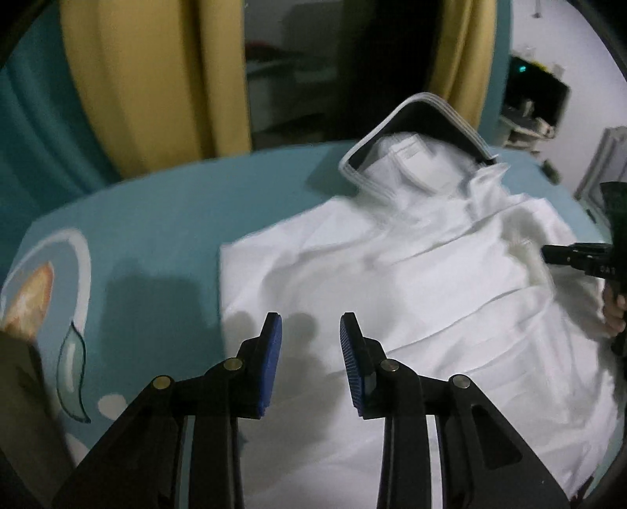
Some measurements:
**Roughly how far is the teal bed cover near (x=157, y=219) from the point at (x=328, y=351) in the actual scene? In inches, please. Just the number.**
8

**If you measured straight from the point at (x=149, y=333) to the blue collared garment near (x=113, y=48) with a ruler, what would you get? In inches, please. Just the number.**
No blue collared garment in view.

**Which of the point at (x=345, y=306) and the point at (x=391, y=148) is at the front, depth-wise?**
point at (x=345, y=306)

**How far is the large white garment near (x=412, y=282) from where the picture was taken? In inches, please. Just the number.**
7

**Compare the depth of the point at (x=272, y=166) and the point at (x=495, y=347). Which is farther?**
point at (x=272, y=166)

